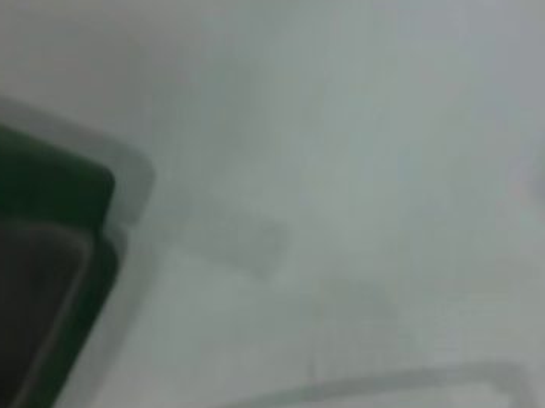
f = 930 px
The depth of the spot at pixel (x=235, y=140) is 11.0 inches.
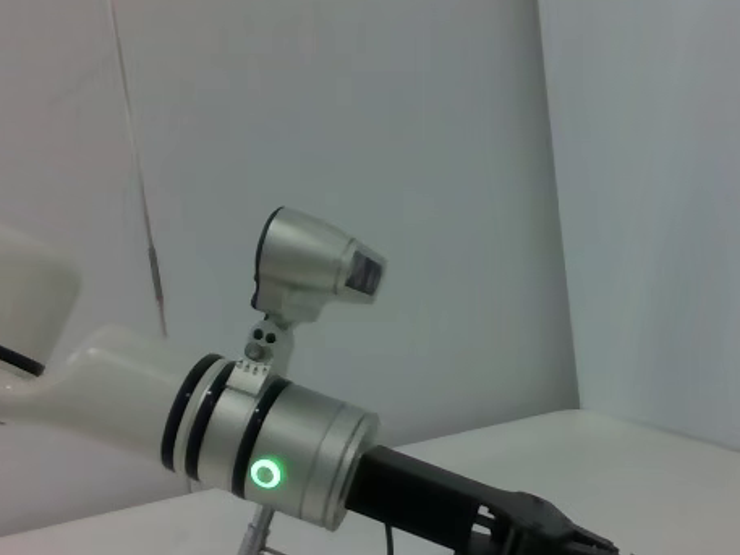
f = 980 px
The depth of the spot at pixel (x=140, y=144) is 32.1 inches.
